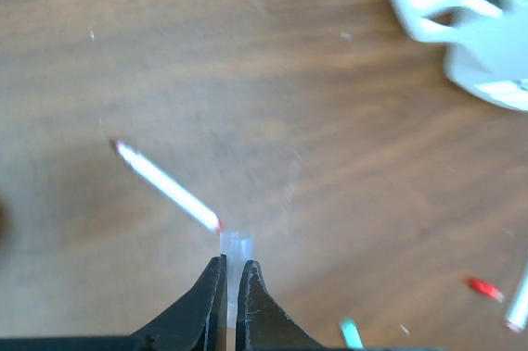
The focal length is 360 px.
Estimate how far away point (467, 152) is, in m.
0.346
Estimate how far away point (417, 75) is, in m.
0.307
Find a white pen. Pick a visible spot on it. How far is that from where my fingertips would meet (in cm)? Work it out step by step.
Where the fingertips would meet: at (235, 267), depth ≈ 14.8 cm
White pen: at (141, 165), depth ≈ 22.5 cm
Ahead = object depth − fingertip depth = 22.5 − 14.8 = 7.7 cm
Right of the fingertips ≈ -6.3 cm
Down from the fingertips ≈ -5.1 cm
Distance = √(ahead² + right² + down²) = √(7.7² + (-6.3)² + (-5.1)²) = 11.2 cm
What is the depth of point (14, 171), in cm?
20.2
